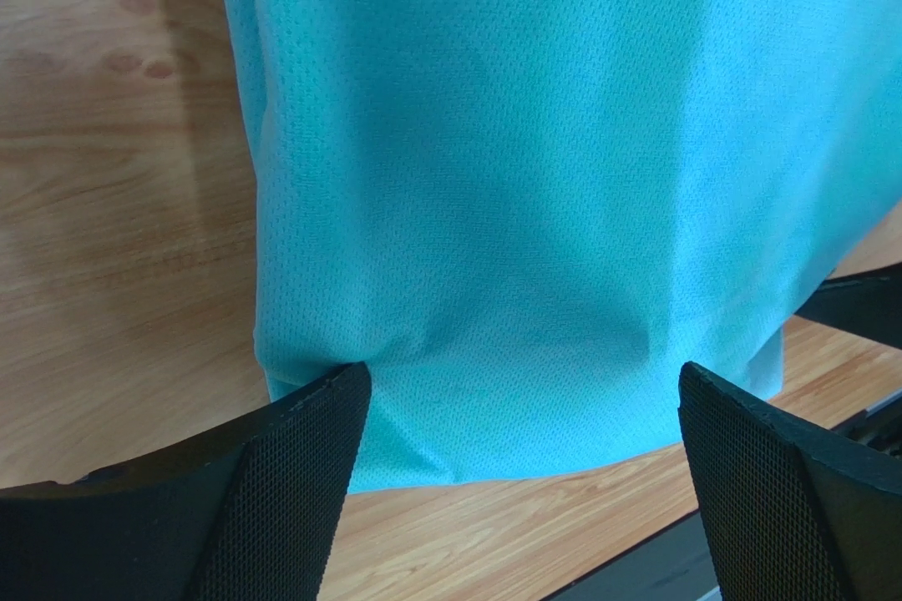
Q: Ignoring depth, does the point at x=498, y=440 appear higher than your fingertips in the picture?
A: No
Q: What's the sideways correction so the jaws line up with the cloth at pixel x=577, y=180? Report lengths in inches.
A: Right 0.6 inches
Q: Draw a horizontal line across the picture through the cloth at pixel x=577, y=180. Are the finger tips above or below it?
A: Below
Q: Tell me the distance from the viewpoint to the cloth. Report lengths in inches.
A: 5.4 inches
